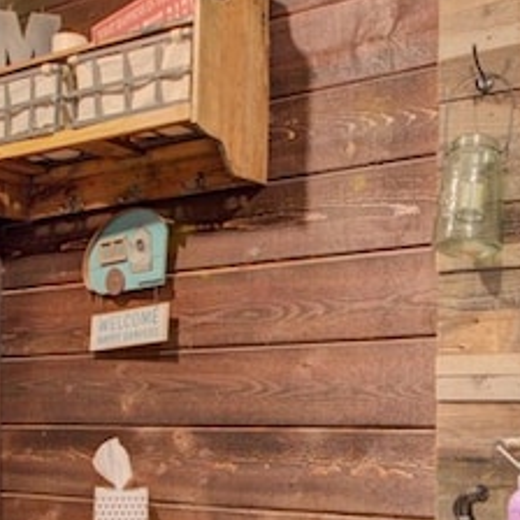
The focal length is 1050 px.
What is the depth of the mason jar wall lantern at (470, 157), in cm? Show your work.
Edge pixels: (477, 46), (461, 268)
Actual size ~ 38.7 cm
Apparent size = sqrt((477 - 461)**2 + (268 - 46)**2) = 223 px
Depth = focal length * actual size / apparent size = 1050 * 38.7 / 223 = 182.2 cm
